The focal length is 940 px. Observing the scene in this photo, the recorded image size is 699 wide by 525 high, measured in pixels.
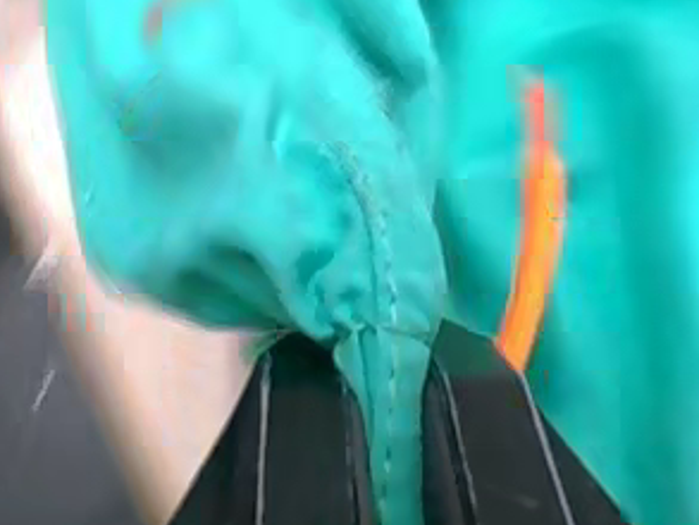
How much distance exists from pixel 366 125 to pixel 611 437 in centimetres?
7.9

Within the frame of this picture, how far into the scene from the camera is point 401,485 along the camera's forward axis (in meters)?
0.073

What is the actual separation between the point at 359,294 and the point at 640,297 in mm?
92

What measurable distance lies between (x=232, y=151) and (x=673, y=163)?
0.322ft

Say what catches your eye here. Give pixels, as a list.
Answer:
- orange drawstring (533,223)

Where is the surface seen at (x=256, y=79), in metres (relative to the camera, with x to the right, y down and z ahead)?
(-0.010, -0.019, 0.097)

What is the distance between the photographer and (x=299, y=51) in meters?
0.098

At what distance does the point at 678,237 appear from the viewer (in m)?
0.156

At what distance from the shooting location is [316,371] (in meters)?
0.077

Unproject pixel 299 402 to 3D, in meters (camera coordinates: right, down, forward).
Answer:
(-0.004, 0.011, 0.073)

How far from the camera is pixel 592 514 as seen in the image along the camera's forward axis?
68mm

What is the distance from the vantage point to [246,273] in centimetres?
9.1

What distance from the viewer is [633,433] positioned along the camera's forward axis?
14.5 cm

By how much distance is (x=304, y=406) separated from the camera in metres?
0.072
